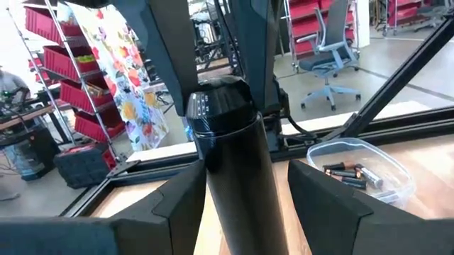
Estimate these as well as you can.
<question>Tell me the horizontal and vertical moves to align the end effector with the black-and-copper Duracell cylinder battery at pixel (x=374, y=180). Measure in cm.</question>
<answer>right: 19.0 cm, down: 11.9 cm</answer>
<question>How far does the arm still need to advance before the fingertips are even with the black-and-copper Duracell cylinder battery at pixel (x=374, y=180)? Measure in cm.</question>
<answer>17.7 cm</answer>
